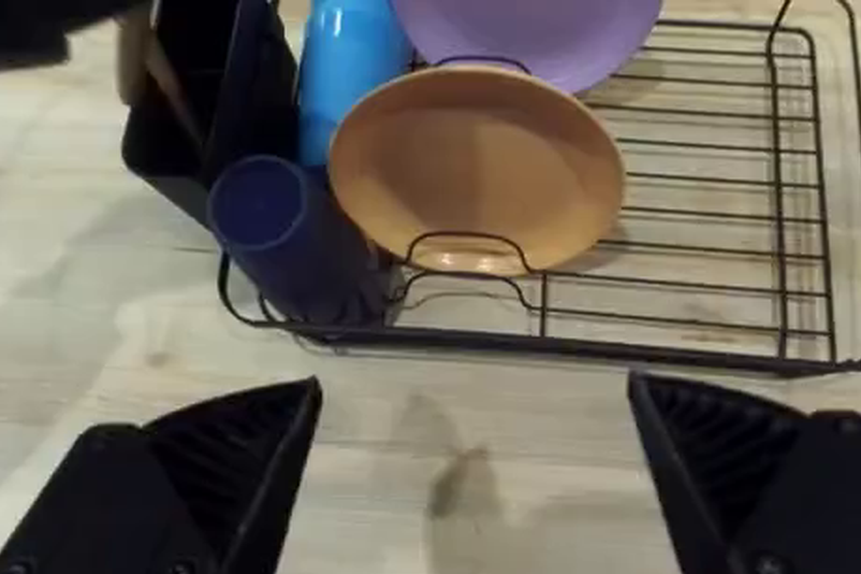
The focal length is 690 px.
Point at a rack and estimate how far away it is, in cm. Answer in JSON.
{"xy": [732, 283], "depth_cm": 47.9}
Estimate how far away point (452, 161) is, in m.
0.414
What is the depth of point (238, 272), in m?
0.499
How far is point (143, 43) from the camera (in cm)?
37.9
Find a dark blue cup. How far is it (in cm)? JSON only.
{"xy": [289, 234], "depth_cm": 33.1}
